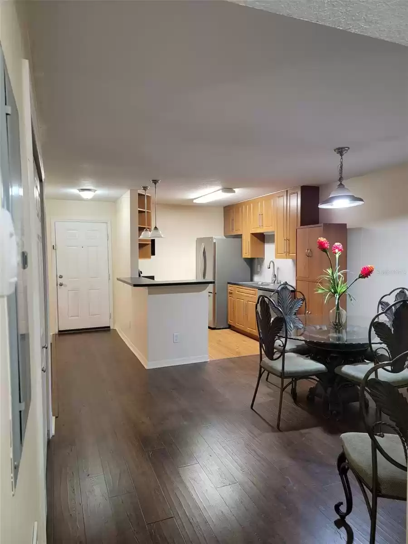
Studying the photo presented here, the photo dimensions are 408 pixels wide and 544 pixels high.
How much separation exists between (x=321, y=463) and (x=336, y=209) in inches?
139

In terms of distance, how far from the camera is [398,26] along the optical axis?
1.05m

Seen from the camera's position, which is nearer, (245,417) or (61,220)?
(245,417)

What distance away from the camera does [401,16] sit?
1.00 meters

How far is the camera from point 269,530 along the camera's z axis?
1.90 metres

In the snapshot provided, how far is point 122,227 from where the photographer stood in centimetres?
605

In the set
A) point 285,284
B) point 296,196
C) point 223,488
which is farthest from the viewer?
point 296,196

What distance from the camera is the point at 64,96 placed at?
216cm

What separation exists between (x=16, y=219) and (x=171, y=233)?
6.26 metres

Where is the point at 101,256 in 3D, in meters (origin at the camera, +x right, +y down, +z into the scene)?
(-1.85, -0.28, 6.65)

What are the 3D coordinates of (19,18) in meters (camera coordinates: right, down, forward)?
(-0.66, -0.91, 1.31)

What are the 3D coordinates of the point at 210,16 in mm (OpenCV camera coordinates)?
(24, -985, 1413)

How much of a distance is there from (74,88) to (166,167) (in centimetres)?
193

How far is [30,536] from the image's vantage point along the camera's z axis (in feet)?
3.67

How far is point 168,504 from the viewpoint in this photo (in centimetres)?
210

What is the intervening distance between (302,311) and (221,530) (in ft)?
11.4

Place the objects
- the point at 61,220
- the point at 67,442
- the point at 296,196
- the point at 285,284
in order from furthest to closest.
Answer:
the point at 61,220
the point at 296,196
the point at 285,284
the point at 67,442

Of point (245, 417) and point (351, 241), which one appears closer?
point (245, 417)

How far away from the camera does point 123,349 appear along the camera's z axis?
17.7ft

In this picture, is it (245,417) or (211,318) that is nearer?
(245,417)

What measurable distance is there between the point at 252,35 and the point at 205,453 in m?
2.54

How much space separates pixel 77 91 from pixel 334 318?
2.82 meters

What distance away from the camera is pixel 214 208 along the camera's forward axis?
745cm
